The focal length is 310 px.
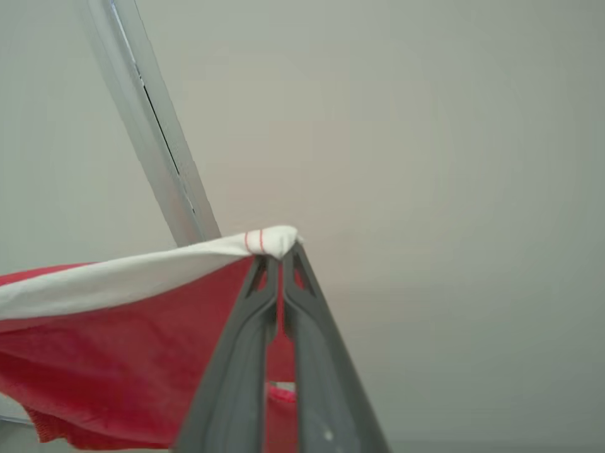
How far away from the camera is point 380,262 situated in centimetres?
38.7

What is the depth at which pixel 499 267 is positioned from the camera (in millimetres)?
361

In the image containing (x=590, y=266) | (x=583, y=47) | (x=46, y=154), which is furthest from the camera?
(x=46, y=154)

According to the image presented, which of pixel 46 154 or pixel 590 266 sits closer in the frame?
pixel 590 266

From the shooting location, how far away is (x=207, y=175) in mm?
390

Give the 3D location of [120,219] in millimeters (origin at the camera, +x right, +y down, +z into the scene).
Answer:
(-272, -10, 441)

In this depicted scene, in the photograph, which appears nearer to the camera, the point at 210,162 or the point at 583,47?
the point at 583,47

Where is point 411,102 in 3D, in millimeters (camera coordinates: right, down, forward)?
(107, -122, 318)

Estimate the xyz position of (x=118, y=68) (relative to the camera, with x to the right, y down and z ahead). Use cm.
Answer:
(-22.2, -19.2, 35.2)

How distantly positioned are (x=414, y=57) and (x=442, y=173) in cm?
11.7

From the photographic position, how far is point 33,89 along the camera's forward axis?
37.3cm

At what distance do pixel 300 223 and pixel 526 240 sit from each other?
0.240 metres

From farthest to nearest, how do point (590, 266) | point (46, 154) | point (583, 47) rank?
point (46, 154)
point (590, 266)
point (583, 47)

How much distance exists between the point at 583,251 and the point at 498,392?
208 millimetres

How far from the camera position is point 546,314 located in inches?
14.59

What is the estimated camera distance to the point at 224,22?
31.6 cm

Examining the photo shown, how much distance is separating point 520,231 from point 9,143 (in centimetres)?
67.9

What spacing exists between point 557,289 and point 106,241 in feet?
1.947

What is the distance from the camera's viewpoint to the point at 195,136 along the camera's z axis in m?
0.372

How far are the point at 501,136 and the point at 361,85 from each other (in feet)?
0.466

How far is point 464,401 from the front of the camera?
436 mm

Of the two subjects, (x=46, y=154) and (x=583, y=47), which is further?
(x=46, y=154)

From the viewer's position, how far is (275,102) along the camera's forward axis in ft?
1.117
